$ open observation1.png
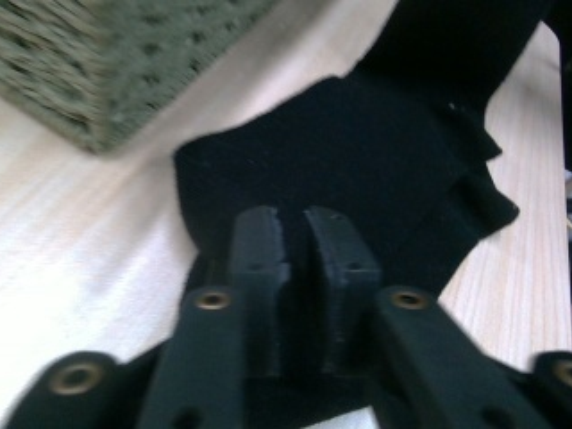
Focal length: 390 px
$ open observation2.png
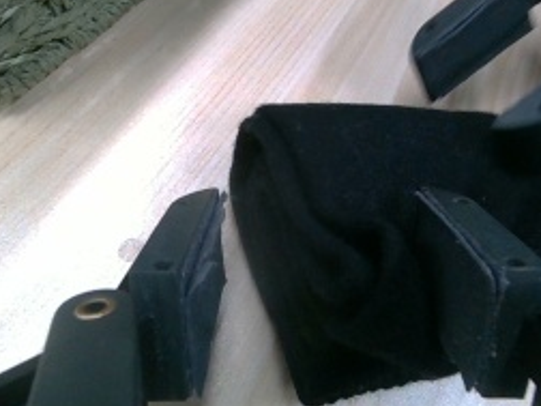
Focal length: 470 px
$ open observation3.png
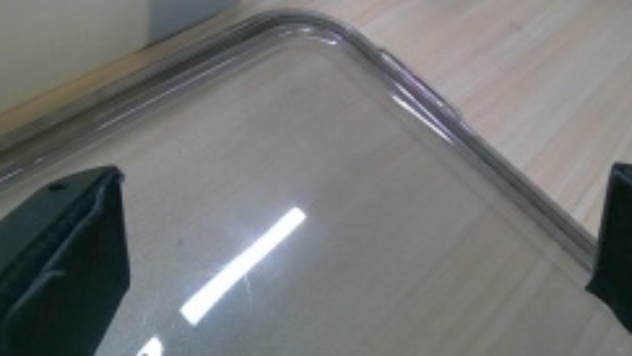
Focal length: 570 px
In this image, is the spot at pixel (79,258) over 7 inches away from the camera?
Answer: No
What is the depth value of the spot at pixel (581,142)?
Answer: 8.5 inches
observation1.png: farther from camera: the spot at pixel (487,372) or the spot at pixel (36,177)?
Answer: The spot at pixel (36,177)
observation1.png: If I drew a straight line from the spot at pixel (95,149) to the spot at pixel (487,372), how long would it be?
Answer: 4.9 inches
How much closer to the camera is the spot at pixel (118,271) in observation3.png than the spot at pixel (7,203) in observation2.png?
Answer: 0.9 inches
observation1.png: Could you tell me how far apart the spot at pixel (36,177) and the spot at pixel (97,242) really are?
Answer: 1.2 inches
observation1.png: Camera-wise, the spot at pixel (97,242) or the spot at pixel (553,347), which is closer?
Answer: The spot at pixel (97,242)
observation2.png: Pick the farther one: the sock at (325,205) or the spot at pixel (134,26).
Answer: The spot at pixel (134,26)
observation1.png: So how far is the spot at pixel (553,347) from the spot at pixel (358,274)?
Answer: 6.0 inches
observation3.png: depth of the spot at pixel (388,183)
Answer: 7.2 inches
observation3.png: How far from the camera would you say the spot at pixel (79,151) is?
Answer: 6.4 inches
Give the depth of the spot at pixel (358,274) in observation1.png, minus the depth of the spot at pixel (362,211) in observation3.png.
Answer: -4.1 inches
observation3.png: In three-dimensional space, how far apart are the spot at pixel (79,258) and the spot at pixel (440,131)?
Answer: 5.8 inches
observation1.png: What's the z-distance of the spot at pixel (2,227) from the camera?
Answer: 4.2 inches
